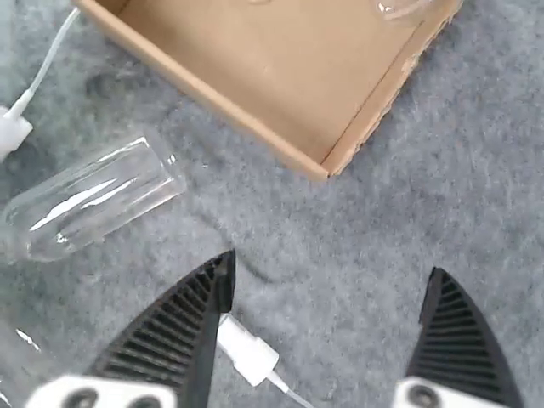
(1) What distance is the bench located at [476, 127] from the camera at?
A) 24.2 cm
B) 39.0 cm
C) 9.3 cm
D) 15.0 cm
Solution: A
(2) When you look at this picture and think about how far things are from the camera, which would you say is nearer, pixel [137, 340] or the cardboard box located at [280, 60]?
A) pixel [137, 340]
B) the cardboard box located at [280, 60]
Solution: A
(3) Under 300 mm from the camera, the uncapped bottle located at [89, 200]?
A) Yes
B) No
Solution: A
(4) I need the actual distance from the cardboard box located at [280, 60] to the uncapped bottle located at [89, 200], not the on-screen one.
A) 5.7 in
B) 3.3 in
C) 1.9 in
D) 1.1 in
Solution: A
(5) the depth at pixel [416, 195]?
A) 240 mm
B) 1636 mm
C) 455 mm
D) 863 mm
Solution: A
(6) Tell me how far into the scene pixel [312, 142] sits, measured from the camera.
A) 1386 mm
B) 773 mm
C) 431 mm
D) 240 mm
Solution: D
